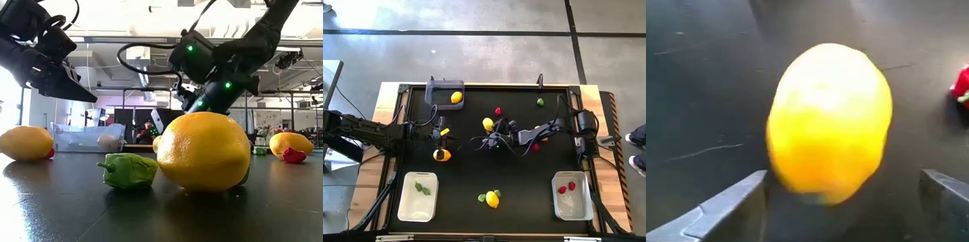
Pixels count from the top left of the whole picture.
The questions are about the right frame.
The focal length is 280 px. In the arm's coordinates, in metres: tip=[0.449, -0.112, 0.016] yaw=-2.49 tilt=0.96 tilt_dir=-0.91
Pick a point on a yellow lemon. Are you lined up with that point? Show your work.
Yellow lemon: at (829, 115)
Where the gripper would land if it went straight down: (851, 182)
Offset right in the image ≈ -0.009 m
Offset up in the image ≈ 0.010 m
Image right, in the arm's axes = (cos(yaw), sin(yaw)) = (cos(-2.49), sin(-2.49)) = (-0.795, -0.606)
Image up, in the arm's axes = (-sin(yaw), cos(yaw)) = (0.606, -0.795)
Move = offset right × image right + offset up × image up = -0.009 × (-0.795, -0.606) + 0.010 × (0.606, -0.795) = (0.013, -0.002) m
Goal = tip + move = (0.449, -0.112) + (0.013, -0.002) = (0.462, -0.114) m
Distance to move = √(0.013² + (-0.002)²) = 0.013 m
Lined up (within 0.02 m)? 0.013 < 0.02, so yes
